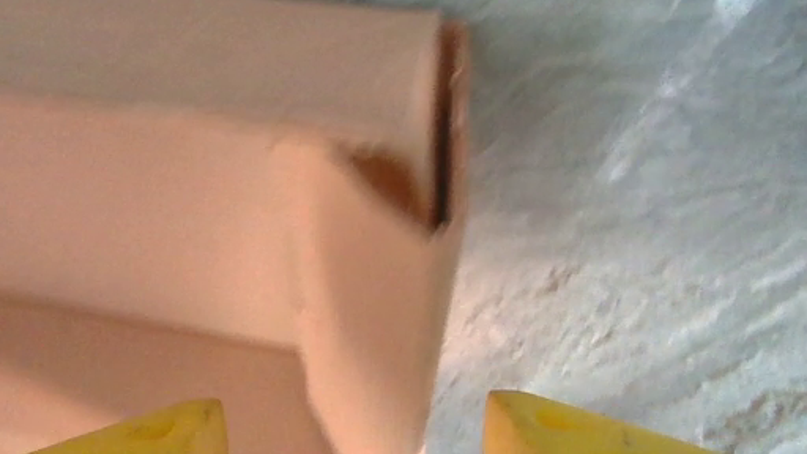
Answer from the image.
Distance between end-effector fingertips and the box located at x=128, y=200? Use mm. Reply in plain English.
Approximately 74 mm.
